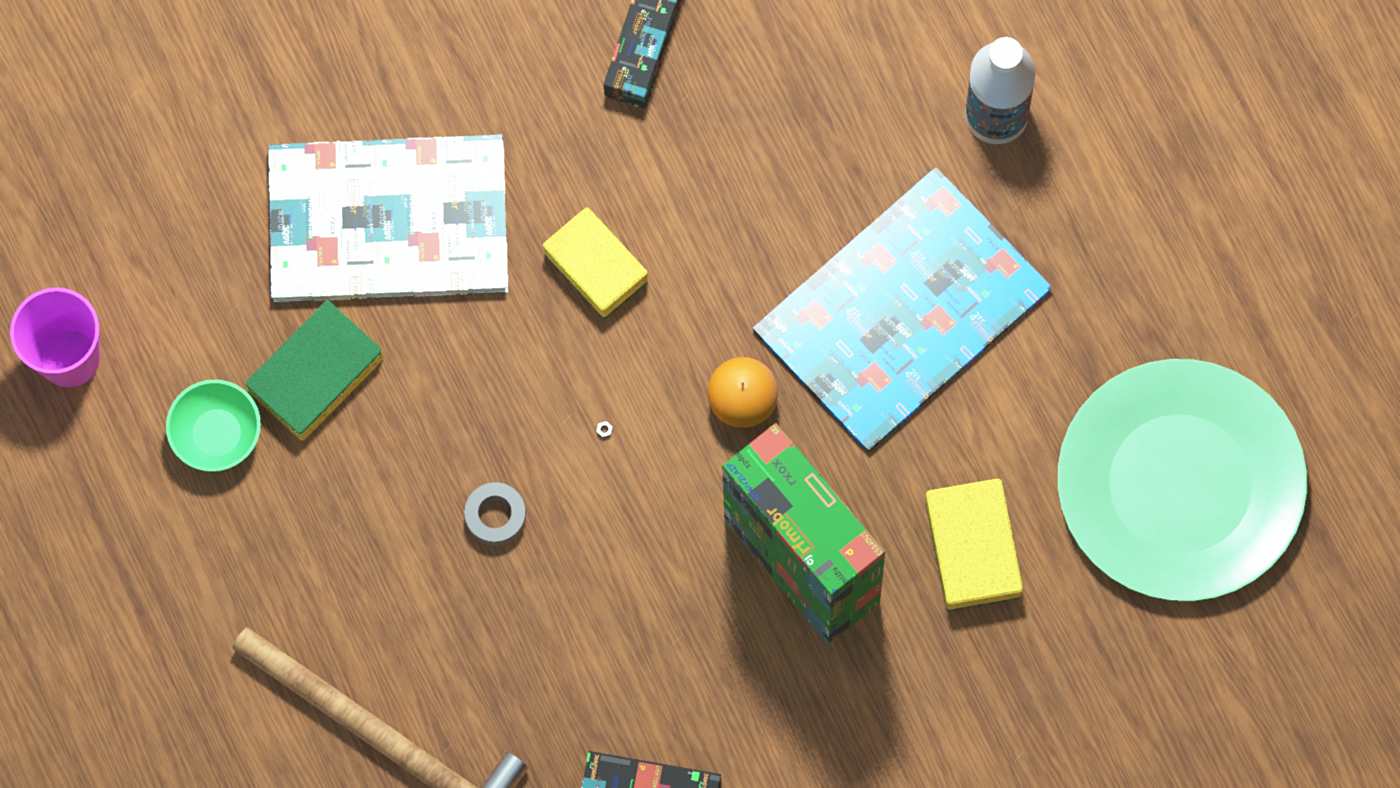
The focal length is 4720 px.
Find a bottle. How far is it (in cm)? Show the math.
Pixel: (1000, 91)
Opposite edges: (968, 86), (1031, 95)
Apparent size = √((1031 − 968)² + (95 − 86)²) = 64 px
Actual size ≈ 6.0 cm
Distance = focal length × actual size / apparent size = 4720 × 6.0 / 64 = 442.5 cm
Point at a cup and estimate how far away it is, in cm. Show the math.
Pixel: (57, 336)
Opposite edges: (55, 288), (55, 383)
Apparent size = 383 − 288 = 95 px
Actual size ≈ 9.3 cm
Distance = focal length × actual size / apparent size = 4720 × 9.3 / 95 = 462.1 cm
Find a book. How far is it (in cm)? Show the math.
Pixel: (902, 309)
Opposite edges: (810, 390), (993, 227)
Apparent size = √((993 − 810)² + (390 − 227)²) = 245 px
Actual size ≈ 24.0 cm
Distance = focal length × actual size / apparent size = 4720 × 24.0 / 245 = 462.4 cm
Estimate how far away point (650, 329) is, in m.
4.538
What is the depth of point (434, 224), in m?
4.549
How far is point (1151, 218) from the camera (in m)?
4.559
